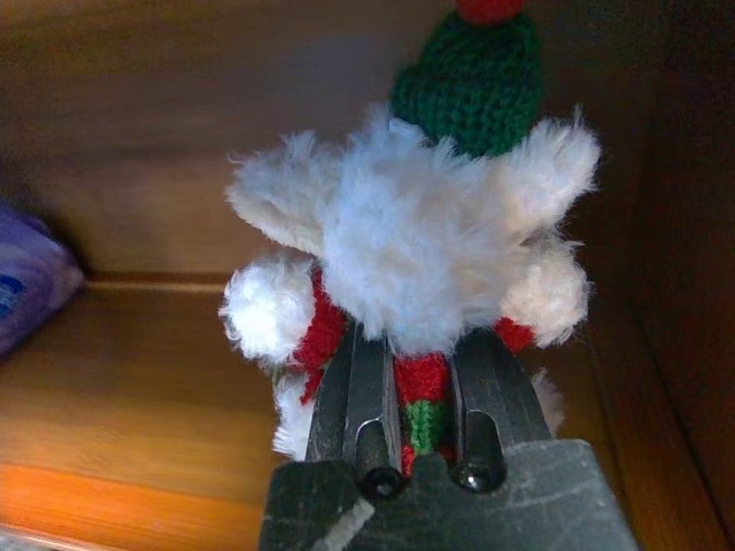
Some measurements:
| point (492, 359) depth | 75 millimetres |
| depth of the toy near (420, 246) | 76 millimetres |
